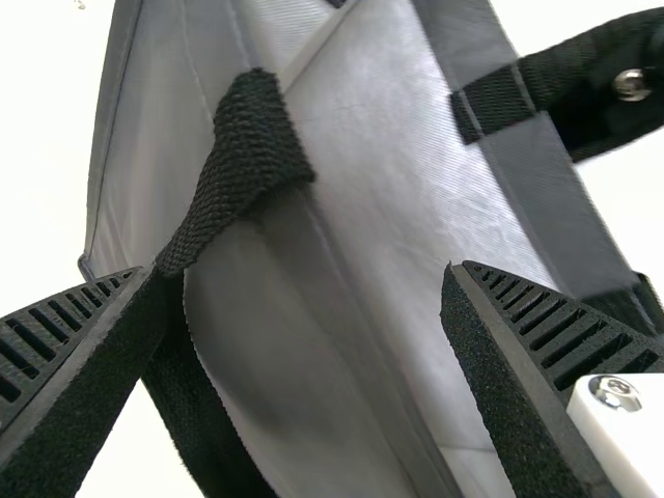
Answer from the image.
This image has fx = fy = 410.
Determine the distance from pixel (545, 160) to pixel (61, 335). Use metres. Close to 0.198 m.
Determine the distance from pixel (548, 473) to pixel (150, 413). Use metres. Close to 0.429 m.
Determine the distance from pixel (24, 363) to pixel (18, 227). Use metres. Close to 0.410 m.
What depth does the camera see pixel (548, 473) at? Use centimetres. Looks like 6.0 cm.
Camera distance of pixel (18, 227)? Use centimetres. Roughly 39.4 cm.
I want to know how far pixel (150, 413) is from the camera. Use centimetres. 40.7 cm, roughly.
